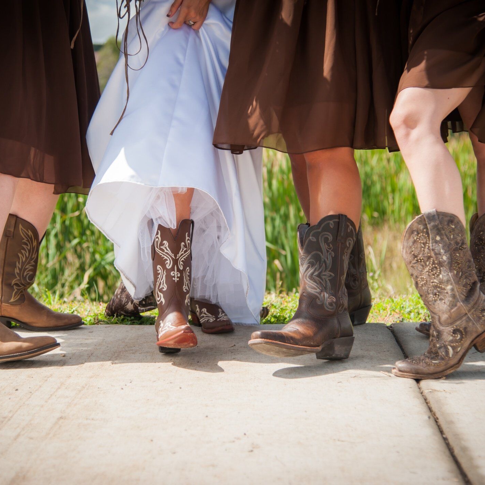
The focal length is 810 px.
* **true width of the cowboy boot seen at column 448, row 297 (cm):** 12.2
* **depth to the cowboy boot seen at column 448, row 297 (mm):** 1683
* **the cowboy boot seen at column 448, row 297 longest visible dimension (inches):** 13.0
